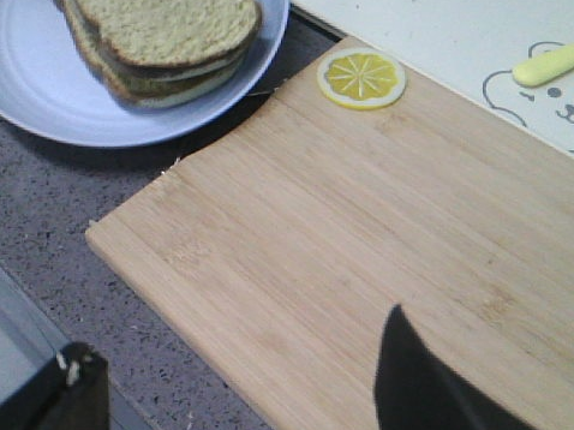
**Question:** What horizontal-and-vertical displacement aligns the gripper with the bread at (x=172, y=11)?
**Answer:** 3.9 cm left; 6.2 cm up

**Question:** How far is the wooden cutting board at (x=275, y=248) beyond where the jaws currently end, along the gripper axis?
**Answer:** about 19.9 cm

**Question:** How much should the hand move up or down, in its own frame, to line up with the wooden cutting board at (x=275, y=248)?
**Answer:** 5.7 cm down

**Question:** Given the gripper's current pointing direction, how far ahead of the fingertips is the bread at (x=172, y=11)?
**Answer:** about 30.6 cm

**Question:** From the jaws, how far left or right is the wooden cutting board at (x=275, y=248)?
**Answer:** 2.3 cm right

